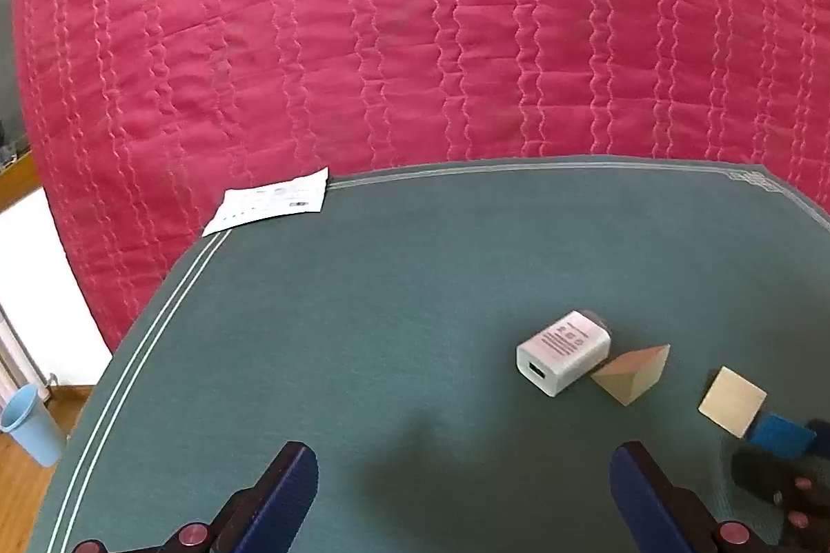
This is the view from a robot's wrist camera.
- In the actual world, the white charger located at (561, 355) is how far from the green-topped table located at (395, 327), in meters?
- Estimated: 0.109 meters.
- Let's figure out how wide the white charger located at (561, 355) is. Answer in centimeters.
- roughly 3.2 centimeters
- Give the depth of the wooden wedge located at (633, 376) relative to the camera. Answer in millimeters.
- Its depth is about 195 millimeters.
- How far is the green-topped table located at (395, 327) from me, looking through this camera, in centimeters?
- Depth: 26.7 centimeters.
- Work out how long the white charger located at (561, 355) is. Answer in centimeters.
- 5.1 centimeters.
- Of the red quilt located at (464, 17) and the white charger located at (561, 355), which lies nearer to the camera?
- I'd say the white charger.
